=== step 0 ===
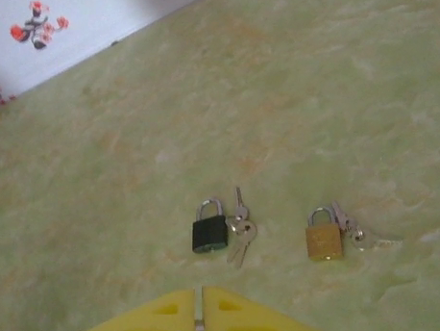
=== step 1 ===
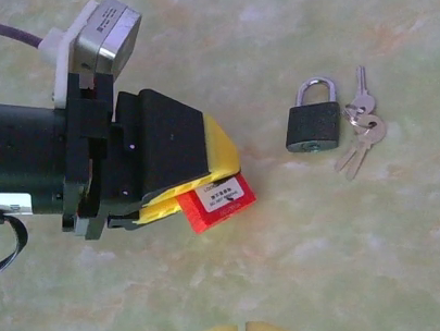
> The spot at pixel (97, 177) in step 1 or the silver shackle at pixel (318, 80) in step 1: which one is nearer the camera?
The spot at pixel (97, 177) in step 1 sits closer.
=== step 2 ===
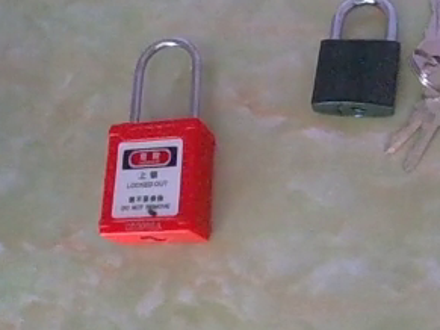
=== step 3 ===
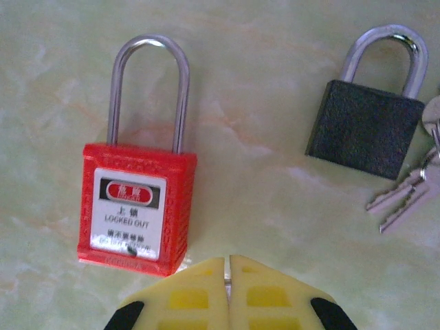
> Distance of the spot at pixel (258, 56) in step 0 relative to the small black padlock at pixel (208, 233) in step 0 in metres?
About 0.232 m.
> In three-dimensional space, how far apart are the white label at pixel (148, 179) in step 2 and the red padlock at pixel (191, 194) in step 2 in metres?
Roughly 0.018 m.
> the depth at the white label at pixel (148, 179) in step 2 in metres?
0.228 m, roughly.
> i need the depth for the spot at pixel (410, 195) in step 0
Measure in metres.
Roughly 0.282 m.
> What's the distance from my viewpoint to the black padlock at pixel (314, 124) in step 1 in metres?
Close to 0.257 m.
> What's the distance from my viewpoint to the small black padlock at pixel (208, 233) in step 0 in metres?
Somewhere near 0.330 m.
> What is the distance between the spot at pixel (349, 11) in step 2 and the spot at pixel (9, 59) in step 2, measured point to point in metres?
Roughly 0.166 m.
